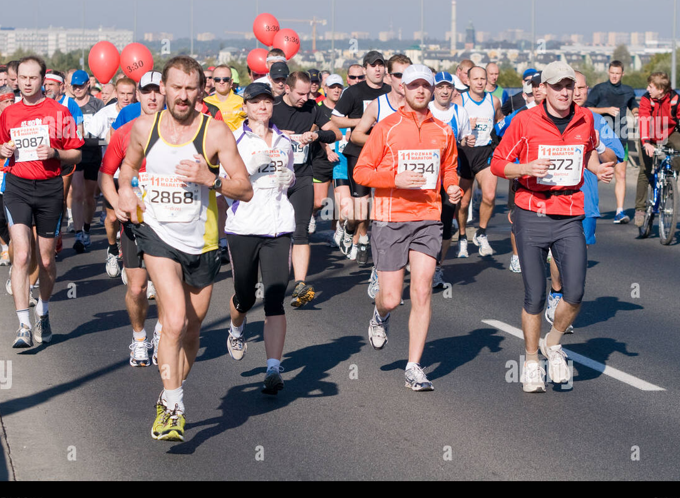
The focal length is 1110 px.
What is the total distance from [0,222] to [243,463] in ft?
25.0

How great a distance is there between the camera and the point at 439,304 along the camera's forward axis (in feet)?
34.6

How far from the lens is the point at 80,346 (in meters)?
8.85

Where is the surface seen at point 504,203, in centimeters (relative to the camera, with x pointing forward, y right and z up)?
(1936, 287, 79)

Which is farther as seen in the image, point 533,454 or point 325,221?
point 325,221

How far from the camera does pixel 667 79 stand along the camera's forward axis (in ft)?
46.6

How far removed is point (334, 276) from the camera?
1221 cm

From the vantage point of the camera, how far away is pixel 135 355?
26.8ft

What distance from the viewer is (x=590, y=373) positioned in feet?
25.7

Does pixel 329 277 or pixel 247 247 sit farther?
pixel 329 277

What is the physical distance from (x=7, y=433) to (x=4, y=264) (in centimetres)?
692

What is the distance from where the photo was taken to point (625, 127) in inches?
679

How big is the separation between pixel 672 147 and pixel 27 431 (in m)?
10.1

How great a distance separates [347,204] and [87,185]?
655 centimetres

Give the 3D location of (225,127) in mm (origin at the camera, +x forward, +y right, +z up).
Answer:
(6116, -632, 667)

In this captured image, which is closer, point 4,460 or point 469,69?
point 4,460

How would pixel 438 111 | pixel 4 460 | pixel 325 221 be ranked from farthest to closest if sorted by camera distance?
pixel 325 221, pixel 438 111, pixel 4 460

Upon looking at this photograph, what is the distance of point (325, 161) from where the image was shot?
43.4ft

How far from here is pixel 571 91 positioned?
719cm

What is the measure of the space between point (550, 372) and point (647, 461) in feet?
5.23

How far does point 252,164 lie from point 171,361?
1.87 m

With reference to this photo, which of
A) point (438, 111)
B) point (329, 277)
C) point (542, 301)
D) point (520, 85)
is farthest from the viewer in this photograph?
point (520, 85)

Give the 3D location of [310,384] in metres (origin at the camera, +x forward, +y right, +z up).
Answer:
(7.61, -0.20, -0.93)
